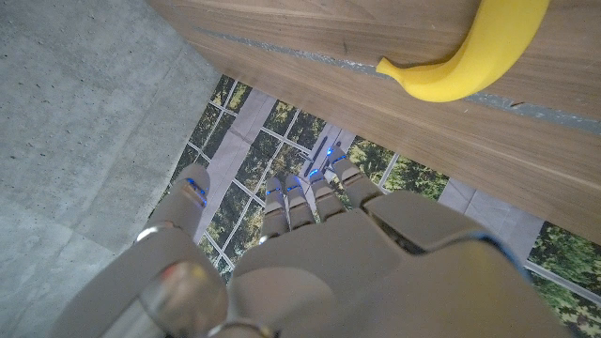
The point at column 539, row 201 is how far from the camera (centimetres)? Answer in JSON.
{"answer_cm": 31.7}

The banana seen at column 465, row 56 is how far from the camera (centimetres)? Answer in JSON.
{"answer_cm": 15.9}

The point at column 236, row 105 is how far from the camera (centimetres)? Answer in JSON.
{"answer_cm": 85.4}

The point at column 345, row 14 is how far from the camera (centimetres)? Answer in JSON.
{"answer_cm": 23.6}

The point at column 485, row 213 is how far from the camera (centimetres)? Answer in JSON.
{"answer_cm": 39.7}

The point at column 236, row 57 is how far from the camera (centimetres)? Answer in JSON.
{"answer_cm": 60.9}

